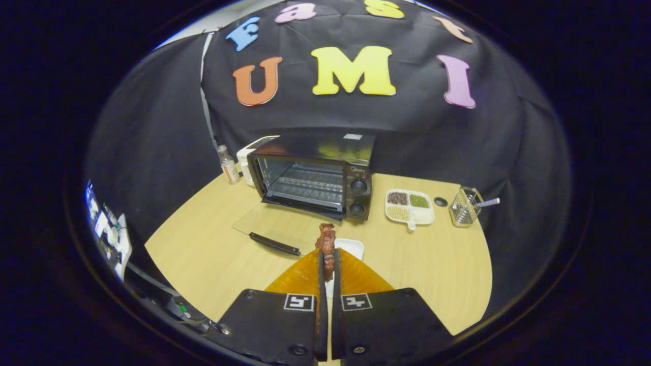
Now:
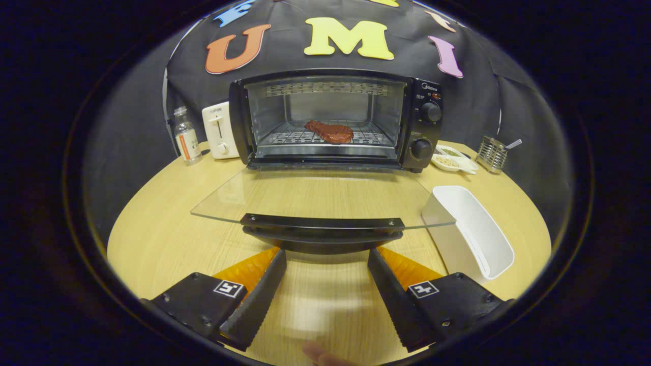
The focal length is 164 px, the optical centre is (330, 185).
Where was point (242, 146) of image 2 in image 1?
[259, 188]
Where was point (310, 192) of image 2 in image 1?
[288, 223]
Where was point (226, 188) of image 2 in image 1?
[251, 210]
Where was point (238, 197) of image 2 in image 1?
[256, 217]
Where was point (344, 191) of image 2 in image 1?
[304, 225]
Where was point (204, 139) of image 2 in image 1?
hidden
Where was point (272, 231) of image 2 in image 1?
[256, 240]
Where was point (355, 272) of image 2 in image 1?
[284, 263]
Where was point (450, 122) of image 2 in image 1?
[455, 159]
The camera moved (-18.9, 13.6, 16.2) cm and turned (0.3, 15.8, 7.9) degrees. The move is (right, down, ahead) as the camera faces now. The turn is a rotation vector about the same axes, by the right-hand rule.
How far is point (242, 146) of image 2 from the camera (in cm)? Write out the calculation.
Same point in image 1: (259, 188)
Lens distortion: too large to triangulate
Estimated depth: about 24.3 cm
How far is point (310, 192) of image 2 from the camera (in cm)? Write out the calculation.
Same point in image 1: (288, 223)
Lens distortion: too large to triangulate
Estimated depth: about 23.8 cm
